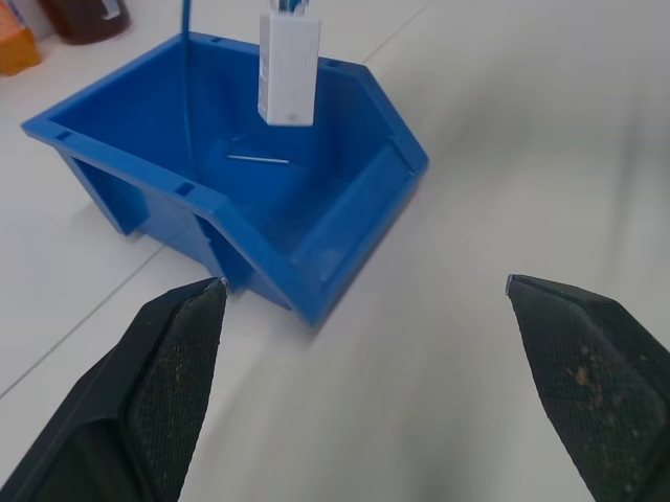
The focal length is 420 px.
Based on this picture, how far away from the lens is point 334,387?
0.635 ft

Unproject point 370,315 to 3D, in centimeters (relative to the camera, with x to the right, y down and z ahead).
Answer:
(1.8, 3.3, 21.6)

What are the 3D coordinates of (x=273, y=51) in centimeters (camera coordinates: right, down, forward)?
(-2.6, -8.6, 17.6)

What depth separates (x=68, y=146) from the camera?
199 millimetres

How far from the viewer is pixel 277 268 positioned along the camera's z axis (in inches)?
6.89

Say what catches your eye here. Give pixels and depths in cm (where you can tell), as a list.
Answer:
- coupler (288, 64): 18.1 cm
- thin dark-blue strand (185, 63)

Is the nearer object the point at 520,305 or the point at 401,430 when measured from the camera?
the point at 520,305

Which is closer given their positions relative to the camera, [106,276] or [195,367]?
[195,367]

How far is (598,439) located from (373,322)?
14.7 cm

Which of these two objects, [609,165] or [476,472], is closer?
[476,472]

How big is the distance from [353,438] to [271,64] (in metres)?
0.167

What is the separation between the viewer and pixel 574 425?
0.075 m

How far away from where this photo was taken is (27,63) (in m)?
0.448

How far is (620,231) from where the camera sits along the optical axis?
0.769ft

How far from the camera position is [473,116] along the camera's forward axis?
1.031 ft

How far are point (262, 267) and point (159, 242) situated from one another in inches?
4.97

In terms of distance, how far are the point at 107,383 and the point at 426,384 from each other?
0.153 metres

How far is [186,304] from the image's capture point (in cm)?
7.9
